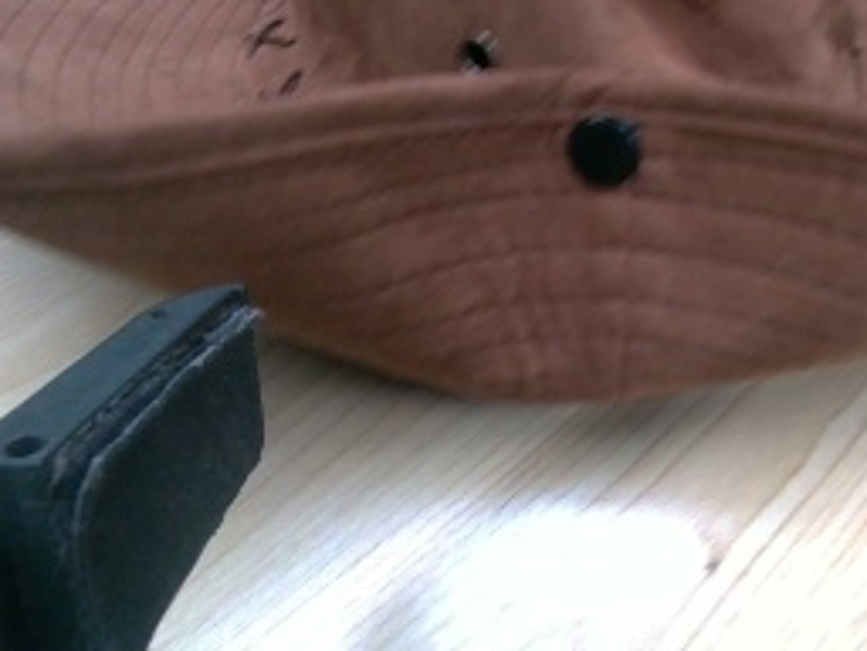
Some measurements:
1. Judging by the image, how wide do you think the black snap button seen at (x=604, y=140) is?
1.1cm.
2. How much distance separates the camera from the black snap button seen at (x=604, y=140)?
11.8cm.
